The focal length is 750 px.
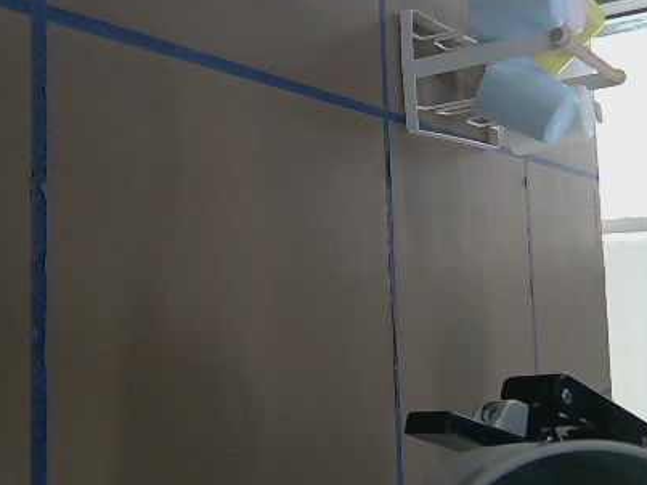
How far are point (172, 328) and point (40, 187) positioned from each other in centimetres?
13.1

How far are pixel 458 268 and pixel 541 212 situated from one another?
32.1 centimetres

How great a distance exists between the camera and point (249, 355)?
0.567 meters

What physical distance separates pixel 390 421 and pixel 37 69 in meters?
0.466

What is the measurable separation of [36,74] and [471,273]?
0.598 m

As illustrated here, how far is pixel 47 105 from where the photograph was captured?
0.434m

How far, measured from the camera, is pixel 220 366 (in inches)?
21.27

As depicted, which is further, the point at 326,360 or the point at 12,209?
the point at 326,360

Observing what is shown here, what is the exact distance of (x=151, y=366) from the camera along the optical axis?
48.9 cm

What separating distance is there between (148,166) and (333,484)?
323 mm

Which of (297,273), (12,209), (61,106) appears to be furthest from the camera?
(297,273)

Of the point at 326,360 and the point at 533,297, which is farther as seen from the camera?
the point at 533,297

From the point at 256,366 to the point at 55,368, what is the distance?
0.174m

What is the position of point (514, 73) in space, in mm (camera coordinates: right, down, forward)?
(188, -166, 722)

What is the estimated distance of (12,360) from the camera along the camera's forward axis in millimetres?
410

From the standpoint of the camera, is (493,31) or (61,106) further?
(493,31)

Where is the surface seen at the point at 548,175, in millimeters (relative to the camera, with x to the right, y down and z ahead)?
(355, -105, 1162)

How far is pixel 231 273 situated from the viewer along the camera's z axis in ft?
1.819

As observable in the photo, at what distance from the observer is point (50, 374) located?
429 mm

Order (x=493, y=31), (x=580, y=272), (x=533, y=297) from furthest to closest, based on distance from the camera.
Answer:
(x=580, y=272) → (x=533, y=297) → (x=493, y=31)

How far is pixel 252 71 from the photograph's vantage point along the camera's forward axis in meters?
0.586

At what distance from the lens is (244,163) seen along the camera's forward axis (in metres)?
0.572

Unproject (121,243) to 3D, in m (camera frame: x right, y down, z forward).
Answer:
(-0.126, 0.000, 0.473)
